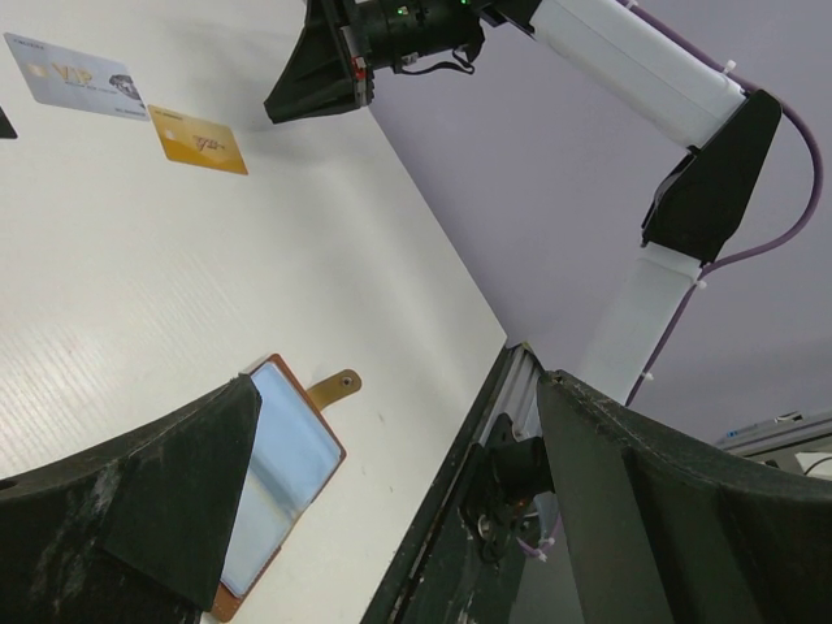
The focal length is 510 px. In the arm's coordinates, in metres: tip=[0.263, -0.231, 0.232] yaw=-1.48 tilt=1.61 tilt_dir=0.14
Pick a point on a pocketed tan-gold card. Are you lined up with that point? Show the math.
Pocketed tan-gold card: at (191, 142)
Going straight down, the gripper lands at: (77, 550)
Error right in the picture ~ -0.055 m (as if seen from straight overhead; perspective puts the point's pixel right of the landing spot)
Error up in the picture ~ 0.325 m
Picture right, in the arm's axes = (cos(yaw), sin(yaw)) = (cos(-1.48), sin(-1.48)) = (0.091, -0.996)
Picture up, in the arm's axes = (-sin(yaw), cos(yaw)) = (0.996, 0.091)
Move = error right * picture right + error up * picture up = -0.055 * (0.091, -0.996) + 0.325 * (0.996, 0.091) = (0.319, 0.084) m
New position = tip + move = (0.263, -0.231) + (0.319, 0.084) = (0.582, -0.147) m
Length of the move = sqrt(0.319**2 + 0.084**2) = 0.330 m
Lined up (within 0.02 m)? 0.330 >= 0.02, so no
